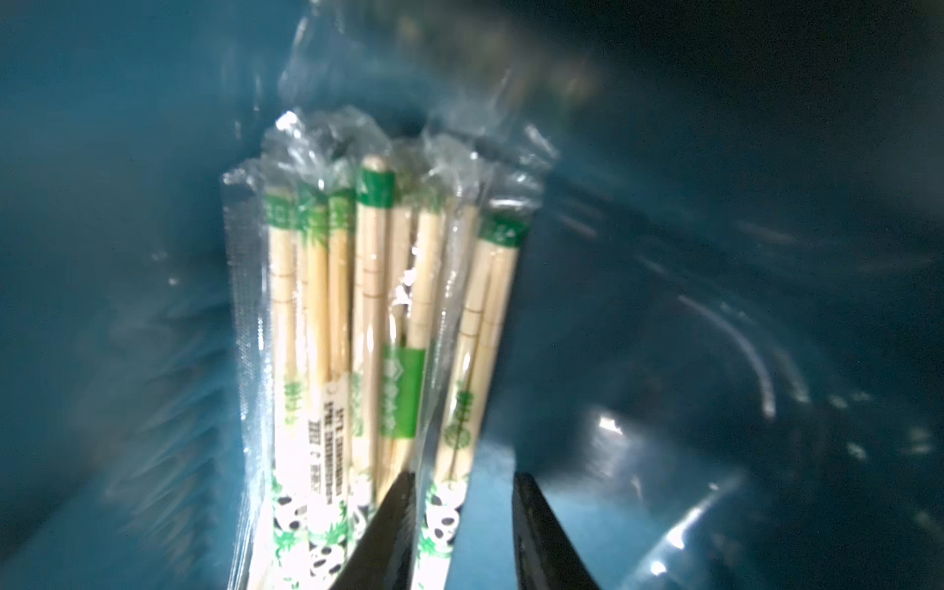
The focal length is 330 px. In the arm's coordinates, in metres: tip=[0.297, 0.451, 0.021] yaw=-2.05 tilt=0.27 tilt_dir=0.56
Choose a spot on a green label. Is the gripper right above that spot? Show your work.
Green label: at (401, 359)
Spot straight below the gripper: (463, 485)
Error right in the image ≈ -0.016 m
Error up in the image ≈ 0.038 m
Image right, in the arm's axes = (cos(yaw), sin(yaw)) = (cos(-2.05), sin(-2.05)) = (-0.461, -0.887)
Image up, in the arm's axes = (-sin(yaw), cos(yaw)) = (0.887, -0.461)
Move = error right × image right + error up × image up = -0.016 × (-0.461, -0.887) + 0.038 × (0.887, -0.461) = (0.041, -0.003) m
New position = tip + move = (0.297, 0.451) + (0.041, -0.003) = (0.338, 0.448) m
Distance to move = √(0.041² + (-0.003)²) = 0.041 m
Lined up (within 0.02 m)? 0.041 ≥ 0.02, so no
